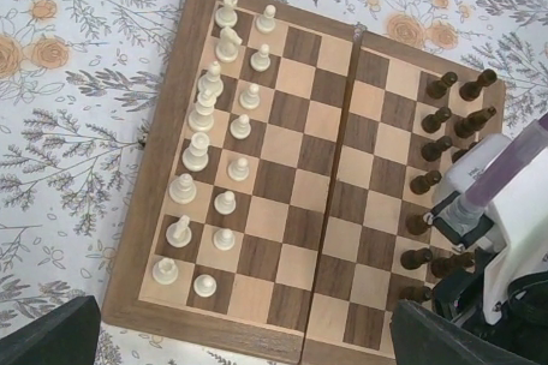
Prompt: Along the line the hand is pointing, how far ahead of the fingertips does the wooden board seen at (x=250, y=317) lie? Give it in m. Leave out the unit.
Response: 0.117

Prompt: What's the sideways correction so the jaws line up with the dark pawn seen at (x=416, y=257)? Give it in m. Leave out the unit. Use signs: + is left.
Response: -0.123

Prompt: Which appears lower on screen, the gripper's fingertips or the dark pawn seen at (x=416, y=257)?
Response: the gripper's fingertips

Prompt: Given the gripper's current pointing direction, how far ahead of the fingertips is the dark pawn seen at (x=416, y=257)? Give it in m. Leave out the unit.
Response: 0.161

